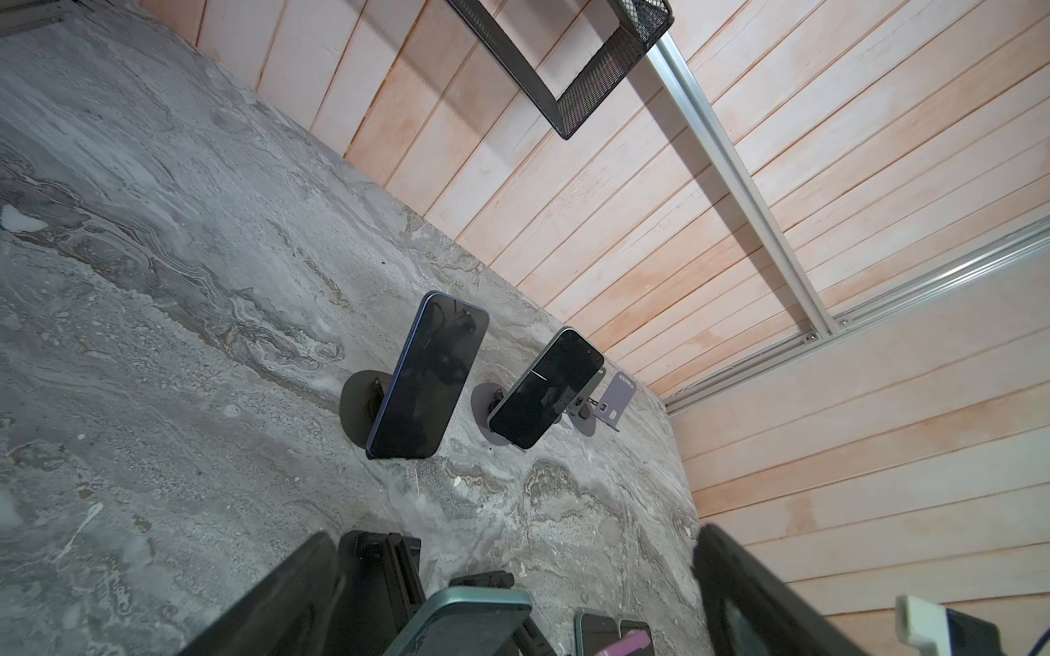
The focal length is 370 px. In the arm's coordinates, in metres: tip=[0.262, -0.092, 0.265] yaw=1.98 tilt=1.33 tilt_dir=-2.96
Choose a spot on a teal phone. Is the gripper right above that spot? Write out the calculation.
Teal phone: at (465, 620)
Going straight down, the gripper lands at: (244, 644)
Gap right in the picture ≈ 0.071 m
Gap up in the picture ≈ 0.004 m
Picture right, in the arm's axes = (cos(yaw), sin(yaw)) = (cos(1.98), sin(1.98)) = (-0.398, 0.917)
Picture up, in the arm's axes = (-sin(yaw), cos(yaw)) = (-0.917, -0.398)
Move = gap right × picture right + gap up × picture up = 0.071 × (-0.398, 0.917) + 0.004 × (-0.917, -0.398) = (-0.032, 0.064) m
Target = tip + move = (0.262, -0.092) + (-0.032, 0.064) = (0.230, -0.028) m
Distance to move = √((-0.032)² + 0.064²) = 0.072 m
Lined up (within 0.02 m)? 0.072 ≥ 0.02, so no
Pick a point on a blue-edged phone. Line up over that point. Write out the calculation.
Blue-edged phone: at (450, 324)
Going straight down, the gripper lands at: (244, 644)
Gap right in the picture ≈ 0.037 m
Gap up in the picture ≈ 0.194 m
Picture right, in the arm's axes = (cos(yaw), sin(yaw)) = (cos(1.98), sin(1.98)) = (-0.398, 0.917)
Picture up, in the arm's axes = (-sin(yaw), cos(yaw)) = (-0.917, -0.398)
Move = gap right × picture right + gap up × picture up = 0.037 × (-0.398, 0.917) + 0.194 × (-0.917, -0.398) = (-0.193, -0.043) m
Target = tip + move = (0.262, -0.092) + (-0.193, -0.043) = (0.069, -0.135) m
Distance to move = √((-0.193)² + (-0.043)²) = 0.198 m
Lined up before the move (within 0.02 m)? 0.198 ≥ 0.02, so no
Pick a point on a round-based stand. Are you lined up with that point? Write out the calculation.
Round-based stand: at (362, 388)
Going straight down, the gripper lands at: (244, 644)
Gap right in the picture ≈ 0.018 m
Gap up in the picture ≈ 0.190 m
Picture right, in the arm's axes = (cos(yaw), sin(yaw)) = (cos(1.98), sin(1.98)) = (-0.398, 0.917)
Picture up, in the arm's axes = (-sin(yaw), cos(yaw)) = (-0.917, -0.398)
Move = gap right × picture right + gap up × picture up = 0.018 × (-0.398, 0.917) + 0.190 × (-0.917, -0.398) = (-0.181, -0.059) m
Target = tip + move = (0.262, -0.092) + (-0.181, -0.059) = (0.081, -0.151) m
Distance to move = √((-0.181)² + (-0.059)²) = 0.190 m
Lined up (within 0.02 m)? 0.190 ≥ 0.02, so no
